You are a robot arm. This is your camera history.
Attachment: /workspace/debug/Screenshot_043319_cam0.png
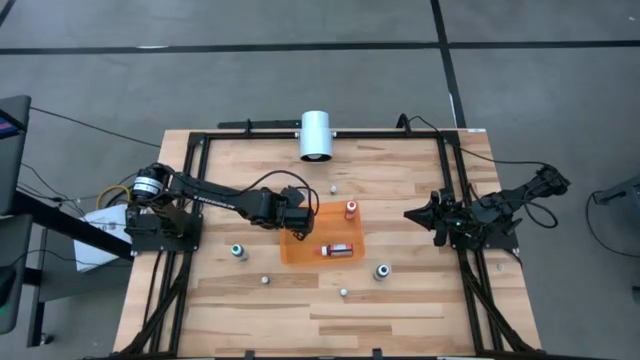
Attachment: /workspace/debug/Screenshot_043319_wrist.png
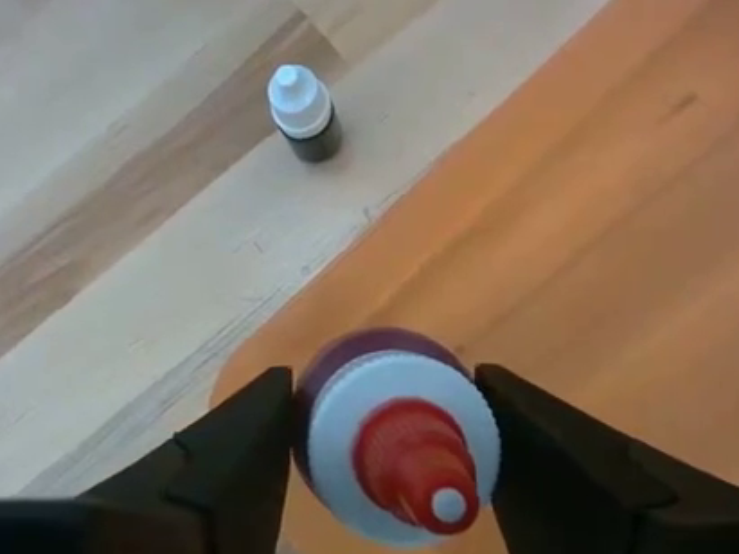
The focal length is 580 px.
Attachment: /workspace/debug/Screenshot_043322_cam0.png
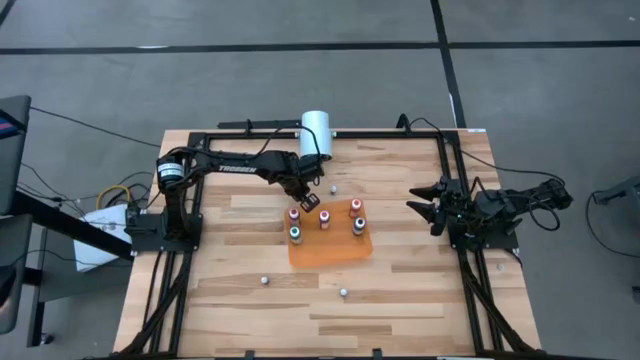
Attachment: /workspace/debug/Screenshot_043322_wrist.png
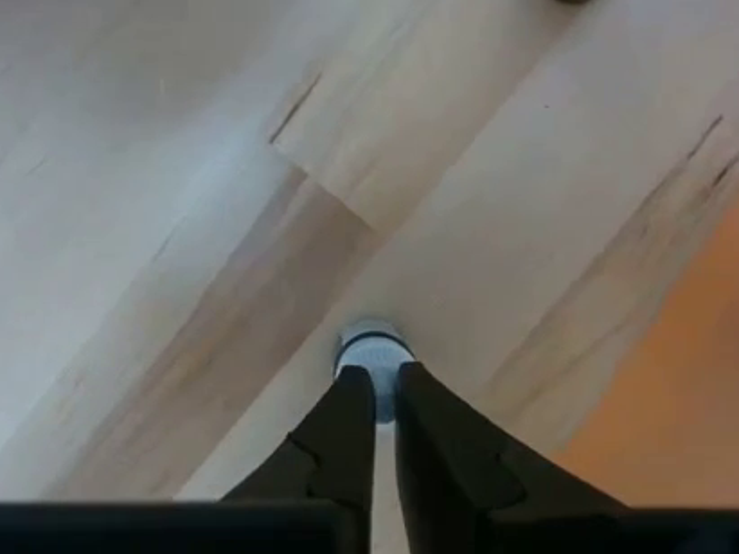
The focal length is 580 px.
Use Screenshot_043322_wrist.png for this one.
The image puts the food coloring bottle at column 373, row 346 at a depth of one hundred twenty-four millimetres.
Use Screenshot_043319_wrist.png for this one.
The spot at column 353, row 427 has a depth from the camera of eighty-two millimetres.
